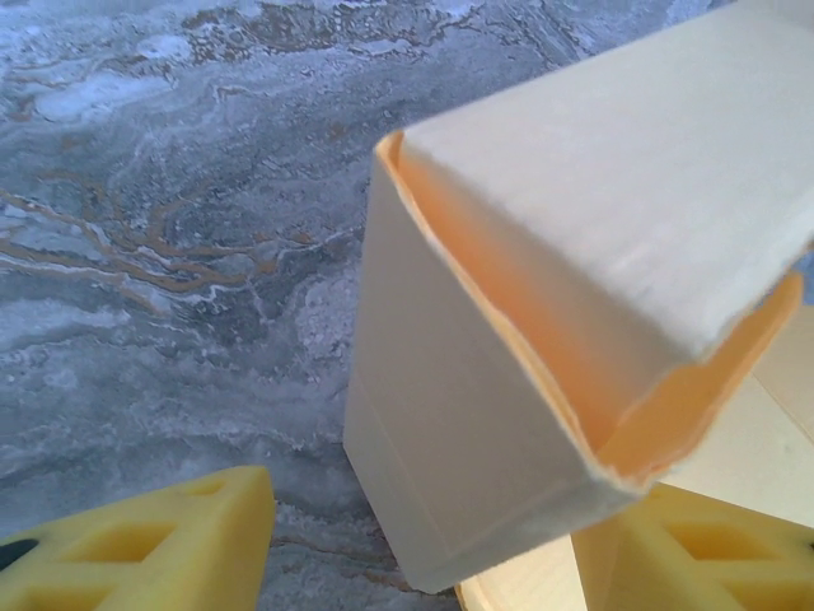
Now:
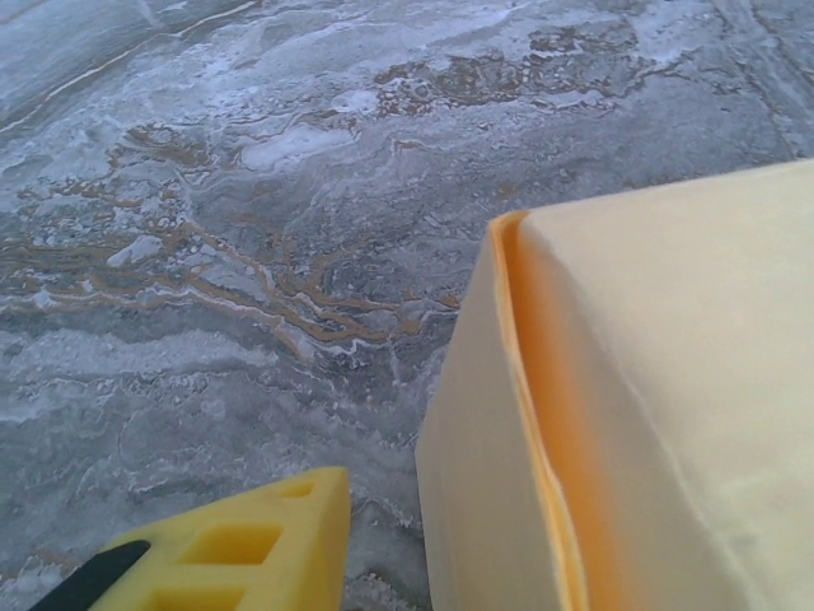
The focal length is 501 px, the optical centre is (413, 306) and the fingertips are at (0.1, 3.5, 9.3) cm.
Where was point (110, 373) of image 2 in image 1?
out of view
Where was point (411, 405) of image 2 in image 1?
[282, 339]
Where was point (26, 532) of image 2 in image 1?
out of view
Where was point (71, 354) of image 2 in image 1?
out of view
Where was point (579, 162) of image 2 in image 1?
[399, 104]
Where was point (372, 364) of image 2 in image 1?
[235, 307]
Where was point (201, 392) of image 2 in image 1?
[42, 366]
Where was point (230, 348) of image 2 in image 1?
[69, 313]
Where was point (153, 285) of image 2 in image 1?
out of view
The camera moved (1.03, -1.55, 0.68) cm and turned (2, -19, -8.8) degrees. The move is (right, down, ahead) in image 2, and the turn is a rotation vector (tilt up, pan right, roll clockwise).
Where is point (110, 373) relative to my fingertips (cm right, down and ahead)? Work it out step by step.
Match in image 1: out of view, so can't triangulate
Estimated depth ≈ 13.9 cm
Right of the camera = (x - centre x) · depth / focal length = (110 - 413) · 13.9 / 501 = -8.4 cm
Down from the camera = (y - centre y) · depth / focal length = (373 - 306) · 13.9 / 501 = 1.9 cm
From the fingertips = (right, down, depth) - fingertips = (-8.4, 1.9, 13.9) - (0.1, 3.5, 9.3) = (-8.5, -1.6, 4.6) cm
Between the fingers? no
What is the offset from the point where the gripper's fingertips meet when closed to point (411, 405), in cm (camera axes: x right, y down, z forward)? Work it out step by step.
Match in image 1: (282, 339)
Lens distortion: small
Without the rotation = (282, 339) rotated by (-2, 19, 8.8) degrees = (446, 348)
Shift in y = 348 - 405 = -57 px
Pixels from centre = 348 - 306 = 42 px
Depth = (focal length · move down - pixels from centre · move ahead) / shift = (501 · (-1.55) - 42 · 0.68) / (-57) = (-776.55 - 28.56) / (-57) = -805.11 / (-57) = 14.1 cm
Right of the camera = (x - centre x) · depth / focal length = (411 - 413) · 14.1 / 501 = -0.1 cm
Down from the camera = (y - centre y) · depth / focal length = (405 - 306) · 14.1 / 501 = 2.8 cm
From the fingertips = (right, down, depth) - fingertips = (-0.1, 2.8, 14.1) - (0.1, 3.5, 9.3) = (-0.2, -0.7, 4.8) cm
Between the fingers? no
